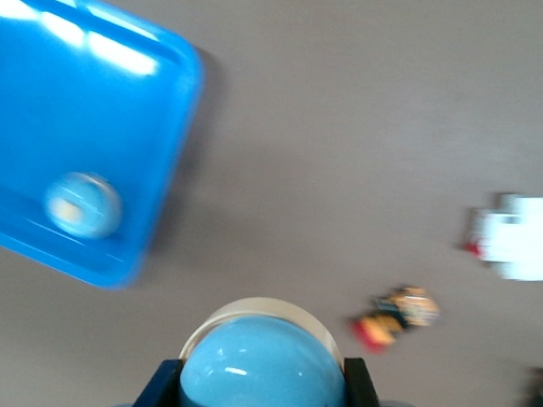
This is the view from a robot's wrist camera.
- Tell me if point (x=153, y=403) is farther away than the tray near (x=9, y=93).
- no
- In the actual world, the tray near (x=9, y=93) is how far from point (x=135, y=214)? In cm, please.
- 18.0cm
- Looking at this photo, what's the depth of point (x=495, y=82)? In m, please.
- 0.382m
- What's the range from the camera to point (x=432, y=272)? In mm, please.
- 415mm
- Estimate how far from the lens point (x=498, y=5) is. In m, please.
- 0.373m
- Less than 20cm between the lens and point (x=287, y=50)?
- no
